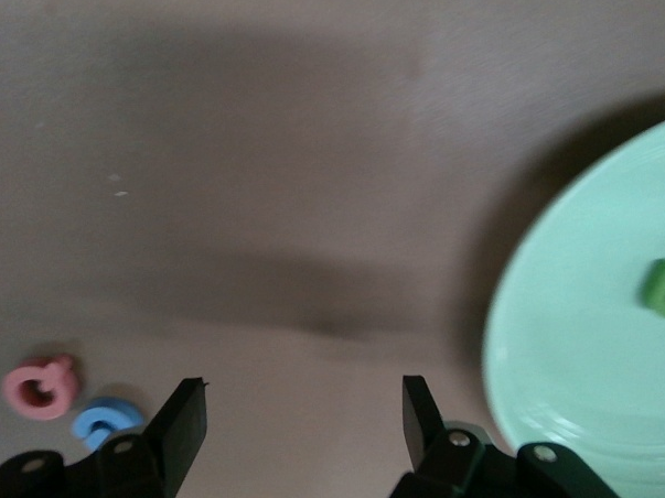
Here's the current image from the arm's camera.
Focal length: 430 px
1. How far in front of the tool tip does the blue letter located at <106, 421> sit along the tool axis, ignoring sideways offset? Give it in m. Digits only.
0.050
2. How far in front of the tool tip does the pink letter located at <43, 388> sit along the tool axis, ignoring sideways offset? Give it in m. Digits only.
0.045
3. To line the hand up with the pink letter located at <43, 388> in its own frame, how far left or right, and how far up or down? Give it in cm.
left by 13.2, then down by 2.2
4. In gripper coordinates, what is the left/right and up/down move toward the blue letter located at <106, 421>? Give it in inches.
left by 4.1, then down by 1.6
